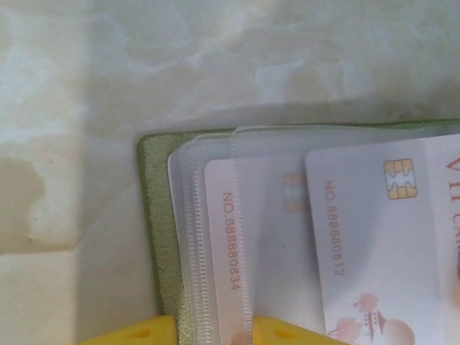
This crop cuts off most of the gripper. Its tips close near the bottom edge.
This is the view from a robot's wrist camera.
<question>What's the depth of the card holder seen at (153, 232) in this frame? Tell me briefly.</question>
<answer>About 9.4 cm from the camera.</answer>
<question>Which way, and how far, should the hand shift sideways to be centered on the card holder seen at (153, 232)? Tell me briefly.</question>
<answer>Should be 1.7 cm left.</answer>
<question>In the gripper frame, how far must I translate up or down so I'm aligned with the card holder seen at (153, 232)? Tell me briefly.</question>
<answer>Should be 2.5 cm up.</answer>
